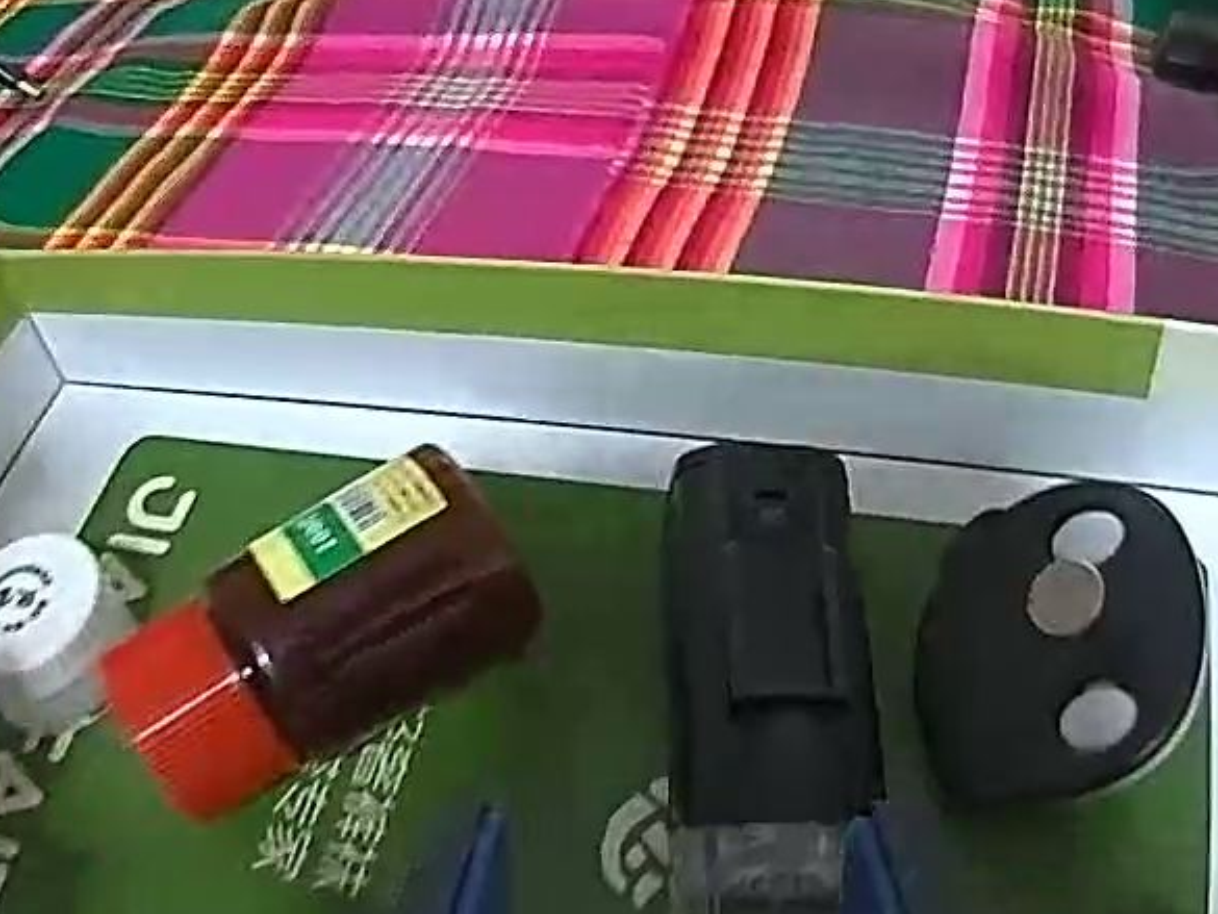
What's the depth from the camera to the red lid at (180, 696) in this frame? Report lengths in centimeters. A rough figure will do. Around 15 cm
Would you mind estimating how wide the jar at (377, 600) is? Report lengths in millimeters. Around 29 mm
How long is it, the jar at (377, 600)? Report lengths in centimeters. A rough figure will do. Around 6 cm
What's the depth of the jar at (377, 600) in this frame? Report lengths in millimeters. Around 161 mm
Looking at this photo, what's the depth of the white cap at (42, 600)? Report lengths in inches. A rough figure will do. Around 7 in
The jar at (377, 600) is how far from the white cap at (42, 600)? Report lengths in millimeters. Around 60 mm
